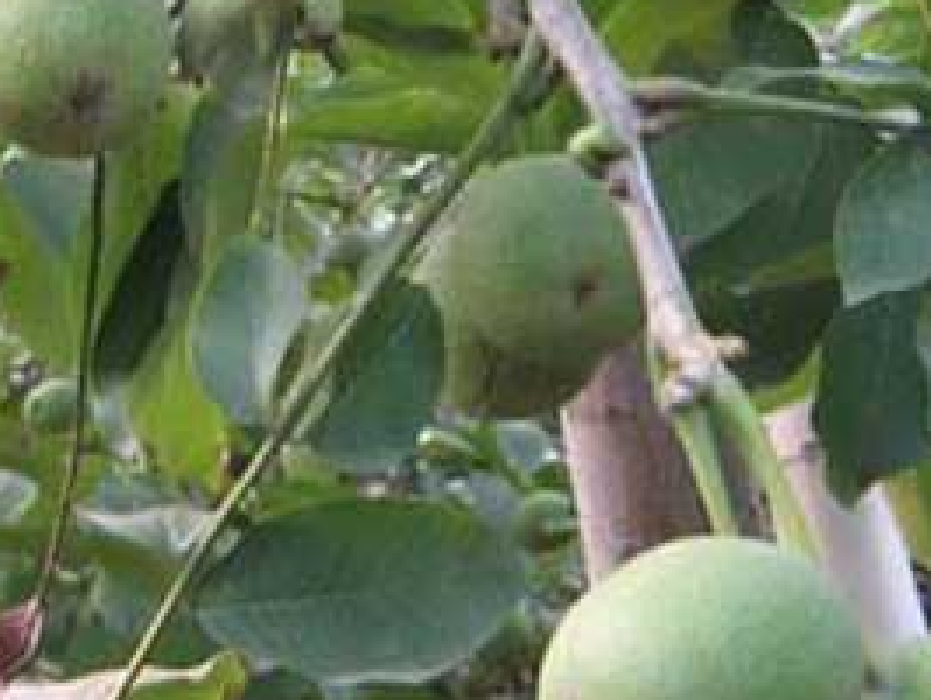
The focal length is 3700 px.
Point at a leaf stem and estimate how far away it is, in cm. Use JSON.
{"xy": [82, 386], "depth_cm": 69.7}
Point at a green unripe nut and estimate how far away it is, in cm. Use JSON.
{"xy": [701, 684], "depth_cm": 52.4}
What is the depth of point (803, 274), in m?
0.717
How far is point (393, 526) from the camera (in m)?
0.654
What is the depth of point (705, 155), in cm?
68.9
